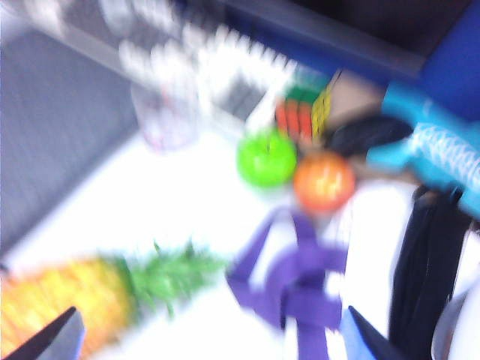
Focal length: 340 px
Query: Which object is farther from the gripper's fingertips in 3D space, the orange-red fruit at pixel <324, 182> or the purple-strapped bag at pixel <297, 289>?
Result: the orange-red fruit
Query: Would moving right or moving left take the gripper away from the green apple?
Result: left
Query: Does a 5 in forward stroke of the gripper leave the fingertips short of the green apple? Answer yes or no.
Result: yes
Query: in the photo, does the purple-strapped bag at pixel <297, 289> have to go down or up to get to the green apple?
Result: up
